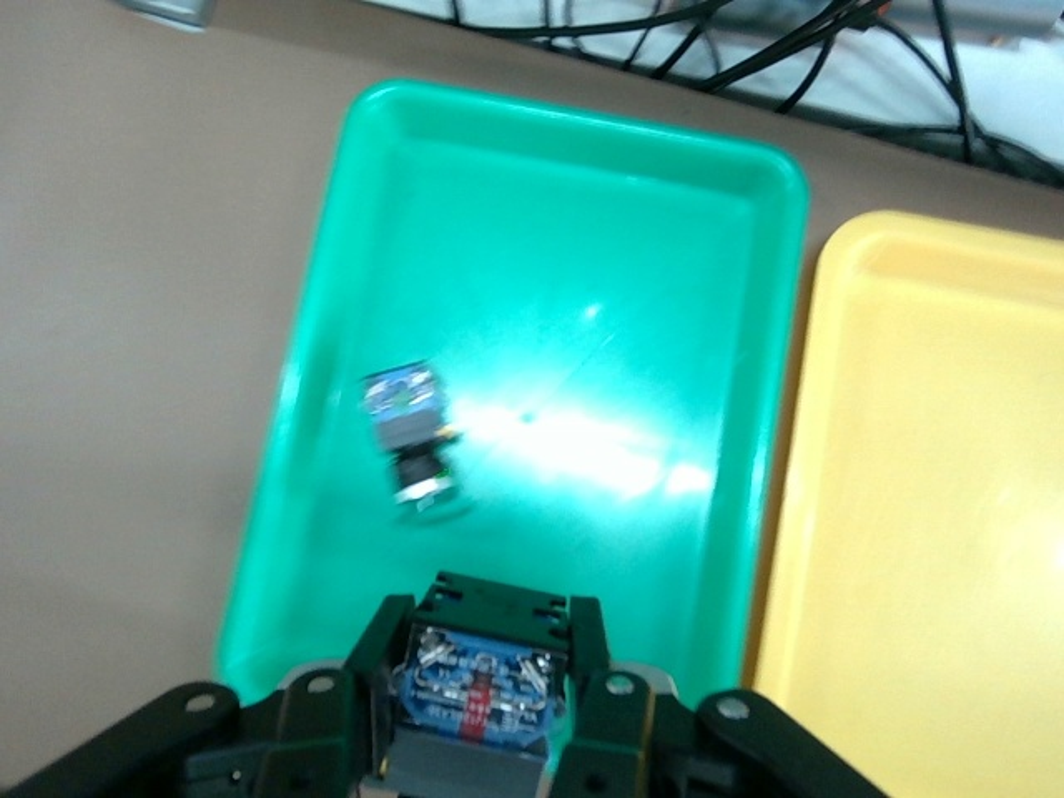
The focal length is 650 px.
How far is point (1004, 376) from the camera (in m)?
0.353
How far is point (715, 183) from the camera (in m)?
0.361
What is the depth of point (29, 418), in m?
0.349
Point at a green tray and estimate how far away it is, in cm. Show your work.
Position in the image: (589, 270)
Edge pixels: (282, 384), (768, 460)
Apparent size = √((768 − 282)² + (460 − 384)²) = 492 px
Real size ≈ 25.1 cm
Depth = focal length × real size / apparent size = 650 × 25.1 / 492 = 33.2 cm
